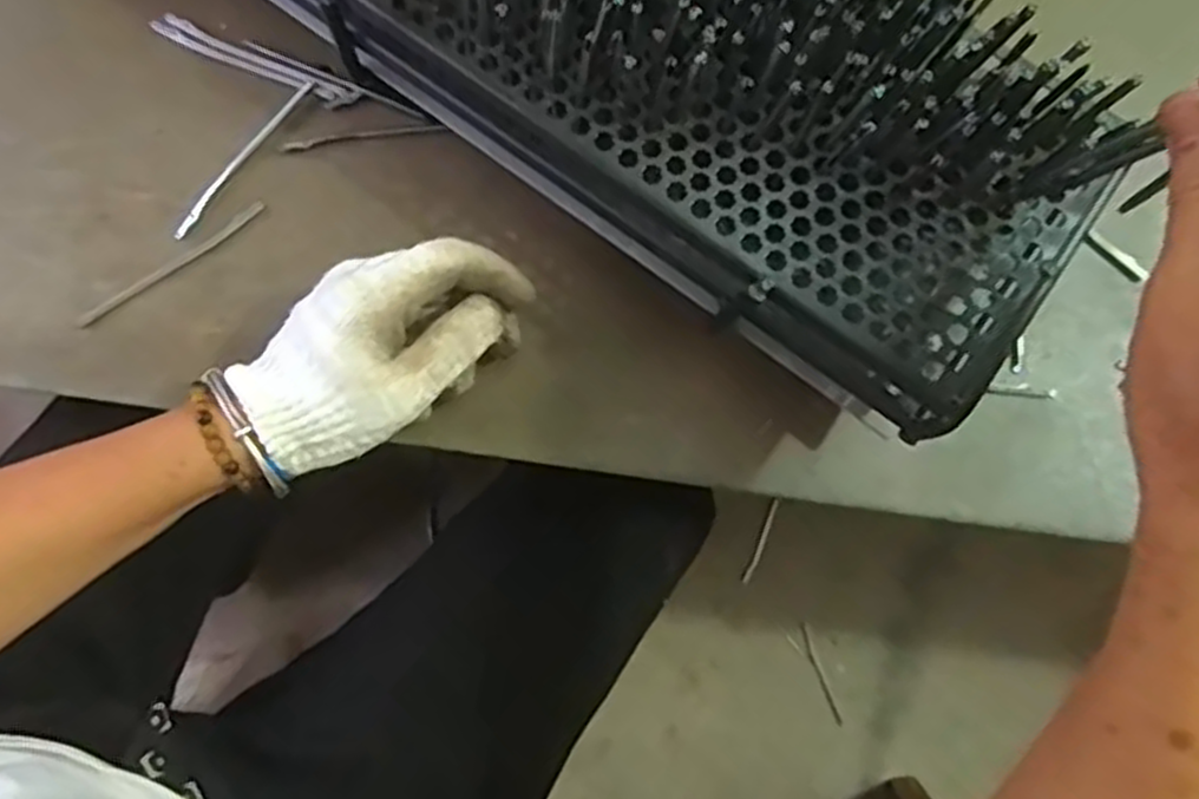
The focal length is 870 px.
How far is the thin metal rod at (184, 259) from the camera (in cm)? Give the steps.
Edges: (79, 328), (265, 208)
Real size: about 10.8 cm
Apparent size = sqrt((265 - 79)^2 + (328 - 208)^2) = 221 px
Depth = focal length * real size / apparent size = 870 * 10.8 / 221 = 42.5 cm
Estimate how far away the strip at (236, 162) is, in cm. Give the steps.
Edges: (308, 84), (174, 237)
Real size: about 10.2 cm
Apparent size = sqrt((308 - 174)^2 + (237 - 84)^2) = 203 px
Depth = focal length * real size / apparent size = 870 * 10.2 / 203 = 43.7 cm
